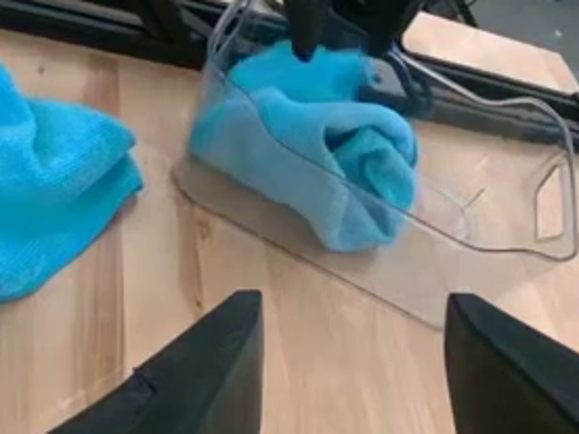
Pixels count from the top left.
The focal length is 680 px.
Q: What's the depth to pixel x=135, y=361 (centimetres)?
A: 35.6 centimetres.
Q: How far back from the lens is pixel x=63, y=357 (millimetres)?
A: 342 millimetres.
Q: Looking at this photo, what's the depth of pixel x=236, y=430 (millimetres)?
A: 80 millimetres.
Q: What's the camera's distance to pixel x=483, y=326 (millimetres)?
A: 91 millimetres.
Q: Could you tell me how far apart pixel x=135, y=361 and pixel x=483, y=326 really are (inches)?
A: 11.5 inches.
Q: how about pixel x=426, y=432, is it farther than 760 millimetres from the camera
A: No.
